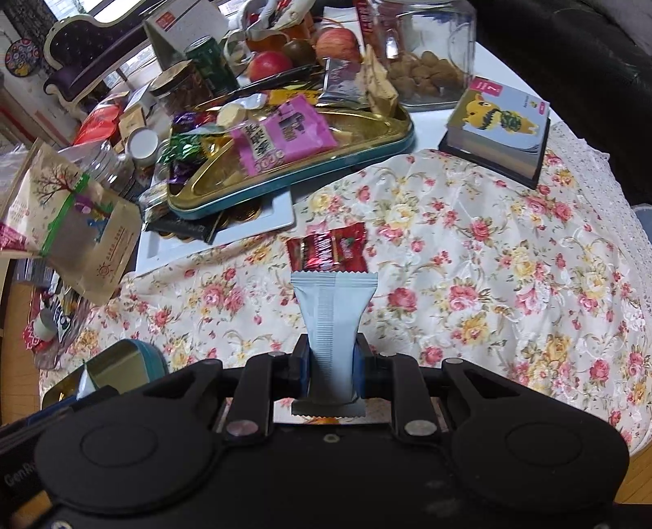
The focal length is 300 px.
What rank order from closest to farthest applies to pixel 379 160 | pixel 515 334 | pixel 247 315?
pixel 515 334 < pixel 247 315 < pixel 379 160

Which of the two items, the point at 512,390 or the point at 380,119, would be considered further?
the point at 380,119

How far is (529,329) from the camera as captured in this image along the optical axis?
23.9cm

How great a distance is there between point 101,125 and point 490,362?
0.78 m

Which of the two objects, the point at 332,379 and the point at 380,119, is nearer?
the point at 332,379

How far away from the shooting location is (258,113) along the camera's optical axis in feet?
1.09

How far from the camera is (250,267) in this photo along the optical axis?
32.8 centimetres

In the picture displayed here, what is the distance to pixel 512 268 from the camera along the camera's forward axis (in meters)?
0.27

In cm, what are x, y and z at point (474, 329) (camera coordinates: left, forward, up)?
(-12.8, 25.2, -5.7)

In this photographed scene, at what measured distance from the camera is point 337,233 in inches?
11.35

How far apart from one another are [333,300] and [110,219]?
0.40 meters

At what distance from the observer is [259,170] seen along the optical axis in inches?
12.95

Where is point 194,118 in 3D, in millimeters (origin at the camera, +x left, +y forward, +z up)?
(192, 354, 206)

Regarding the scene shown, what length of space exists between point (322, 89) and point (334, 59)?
0.329ft

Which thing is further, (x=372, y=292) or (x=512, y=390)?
(x=372, y=292)

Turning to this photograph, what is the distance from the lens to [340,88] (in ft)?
1.11

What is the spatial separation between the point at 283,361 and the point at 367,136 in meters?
0.31

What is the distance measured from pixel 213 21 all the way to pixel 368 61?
433mm

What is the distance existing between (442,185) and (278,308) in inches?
8.69

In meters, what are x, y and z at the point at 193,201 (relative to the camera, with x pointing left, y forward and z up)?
(0.158, 0.311, 0.074)

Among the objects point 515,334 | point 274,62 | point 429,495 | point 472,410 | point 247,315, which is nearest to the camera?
point 429,495

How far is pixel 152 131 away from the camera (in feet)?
1.27

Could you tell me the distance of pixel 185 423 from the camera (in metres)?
0.05
